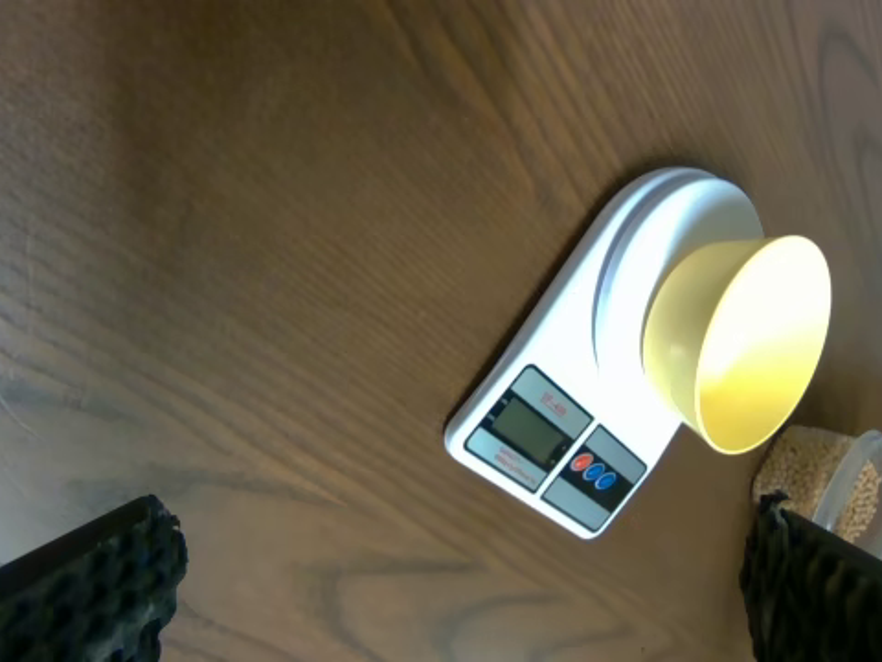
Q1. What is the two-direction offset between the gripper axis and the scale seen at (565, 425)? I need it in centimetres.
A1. 5.3 cm to the right / 12.1 cm down

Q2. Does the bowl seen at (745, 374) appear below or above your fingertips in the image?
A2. above

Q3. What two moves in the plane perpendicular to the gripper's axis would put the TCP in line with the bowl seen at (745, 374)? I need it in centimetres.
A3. 16.8 cm to the right / 11.1 cm down

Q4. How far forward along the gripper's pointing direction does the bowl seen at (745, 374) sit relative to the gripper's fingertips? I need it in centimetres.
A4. 24.5 cm

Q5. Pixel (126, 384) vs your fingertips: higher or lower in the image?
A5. higher

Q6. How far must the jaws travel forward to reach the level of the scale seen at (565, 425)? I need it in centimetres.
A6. 20.6 cm

